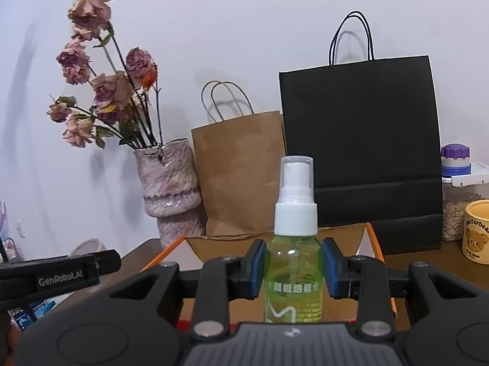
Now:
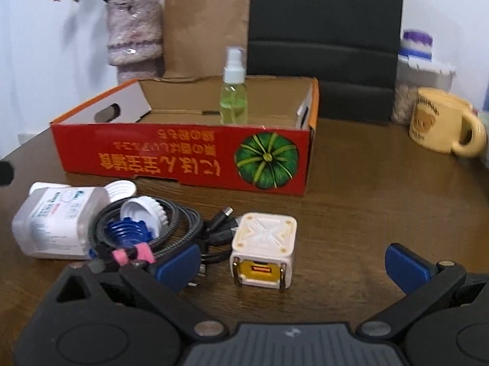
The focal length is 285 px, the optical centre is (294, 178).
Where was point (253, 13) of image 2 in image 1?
hidden
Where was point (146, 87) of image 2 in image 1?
[195, 244]
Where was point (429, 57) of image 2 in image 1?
[469, 169]
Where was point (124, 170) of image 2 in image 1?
hidden
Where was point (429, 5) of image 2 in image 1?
[455, 107]
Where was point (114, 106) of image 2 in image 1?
hidden
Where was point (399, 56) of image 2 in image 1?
[443, 179]
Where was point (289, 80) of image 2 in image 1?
[342, 228]
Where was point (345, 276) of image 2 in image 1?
out of view
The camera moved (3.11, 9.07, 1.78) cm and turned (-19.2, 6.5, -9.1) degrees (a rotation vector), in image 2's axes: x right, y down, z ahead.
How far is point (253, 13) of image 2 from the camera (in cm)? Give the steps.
Match in image 1: hidden, so can't triangulate
Depth by eye ≈ 41.6 cm
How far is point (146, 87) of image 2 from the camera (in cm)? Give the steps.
Match in image 1: (195, 244)
Lens distortion: too large to triangulate
Depth by eye ≈ 45.2 cm
